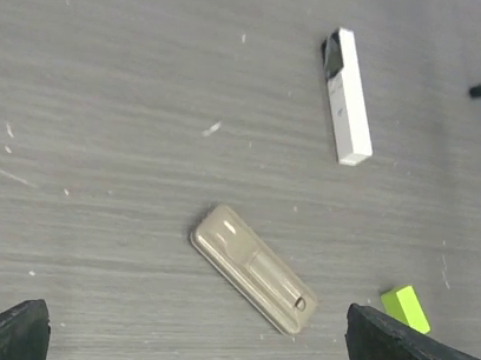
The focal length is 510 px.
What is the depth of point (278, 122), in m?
0.535
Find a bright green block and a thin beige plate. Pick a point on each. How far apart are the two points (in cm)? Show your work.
Bright green block: pixel (401, 302), depth ≈ 51.3 cm
Thin beige plate: pixel (228, 241), depth ≈ 44.8 cm
Difference in the image plane ≈ 18.8 cm
Depth difference = 51.3 − 44.8 = 6.5 cm
Distance = √(difference in the image plane² + depth difference²) = √(18.8² + 6.5²) = 19.9 cm
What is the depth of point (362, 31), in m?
0.634
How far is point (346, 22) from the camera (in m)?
0.625
